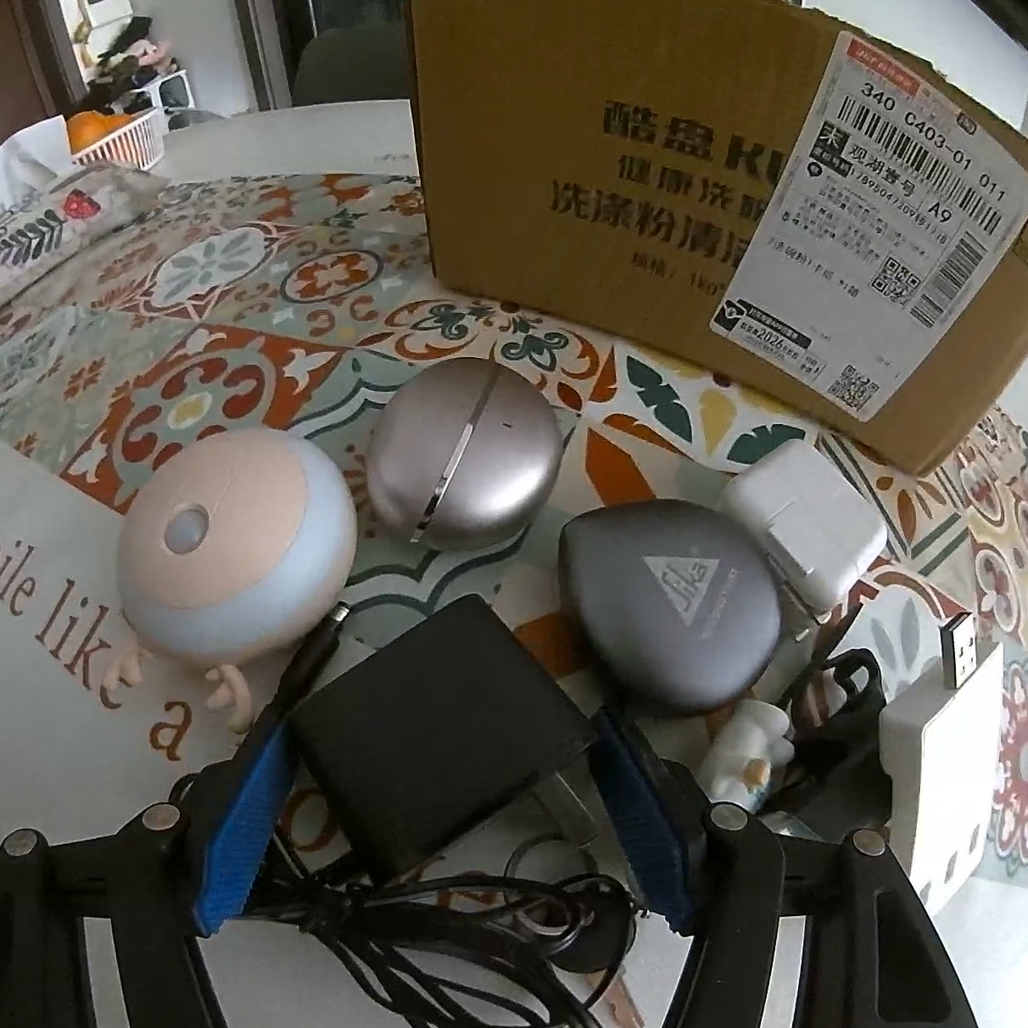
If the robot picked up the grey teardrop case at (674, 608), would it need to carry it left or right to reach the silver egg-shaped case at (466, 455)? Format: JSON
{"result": "left"}
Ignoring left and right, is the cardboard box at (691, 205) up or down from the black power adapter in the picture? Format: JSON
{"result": "up"}
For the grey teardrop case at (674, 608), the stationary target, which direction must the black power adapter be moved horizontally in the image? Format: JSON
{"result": "right"}
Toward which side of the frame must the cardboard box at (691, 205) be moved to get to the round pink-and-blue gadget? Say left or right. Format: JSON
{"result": "left"}
